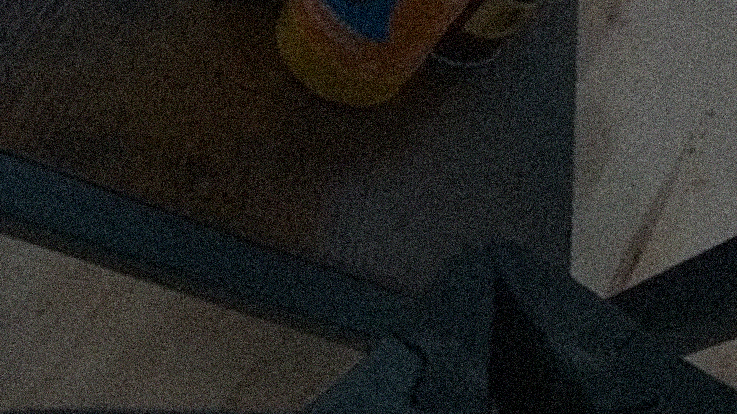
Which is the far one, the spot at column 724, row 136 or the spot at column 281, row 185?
The spot at column 724, row 136.
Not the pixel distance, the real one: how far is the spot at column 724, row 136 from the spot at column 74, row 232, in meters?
0.45 m.
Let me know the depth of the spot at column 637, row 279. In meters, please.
0.40 m.
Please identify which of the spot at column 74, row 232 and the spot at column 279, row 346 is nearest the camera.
The spot at column 74, row 232.
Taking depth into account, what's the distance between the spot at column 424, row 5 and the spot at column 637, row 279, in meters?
0.28 m.
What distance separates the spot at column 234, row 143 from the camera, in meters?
0.19 m.
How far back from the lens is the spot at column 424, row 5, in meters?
0.17 m.
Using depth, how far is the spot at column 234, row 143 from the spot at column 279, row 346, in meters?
0.14 m.
